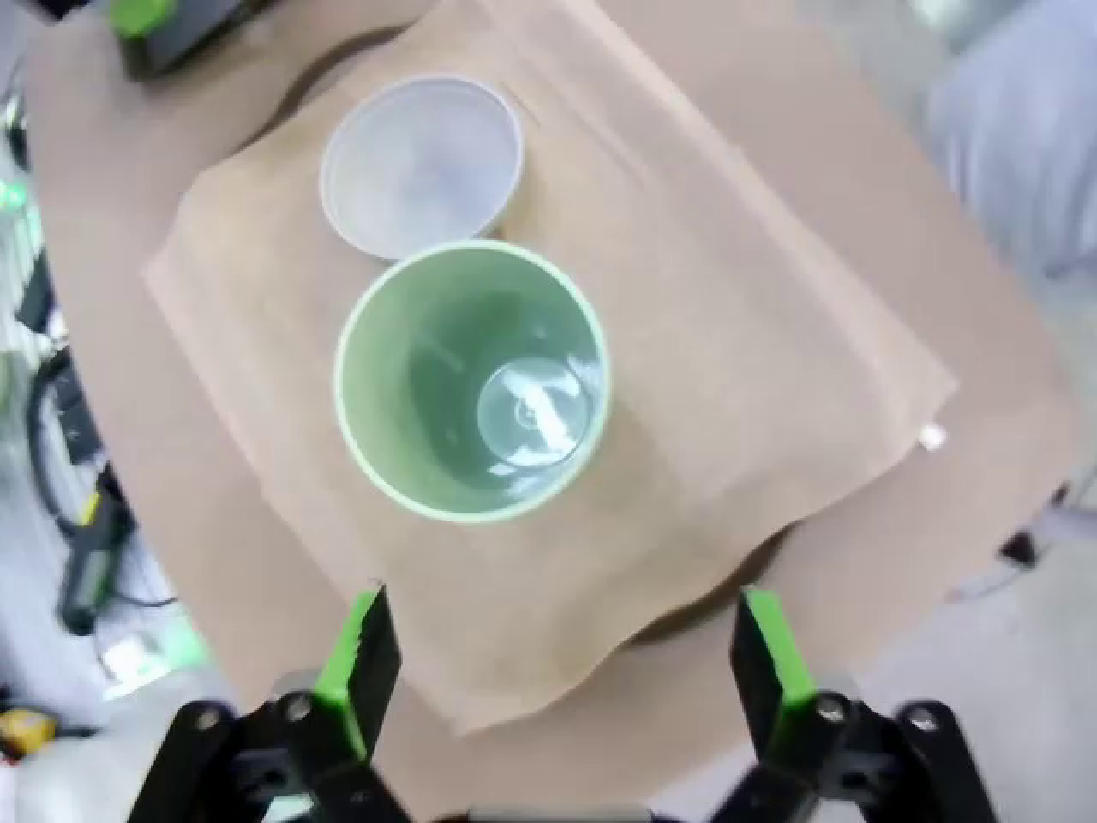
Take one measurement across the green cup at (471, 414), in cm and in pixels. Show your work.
True span: about 8.5 cm
Edge pixels: (471, 240), (471, 522)
Apparent span = 522 - 240 = 282 px
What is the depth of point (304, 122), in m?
0.355
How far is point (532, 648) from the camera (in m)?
0.329
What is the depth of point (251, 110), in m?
0.378
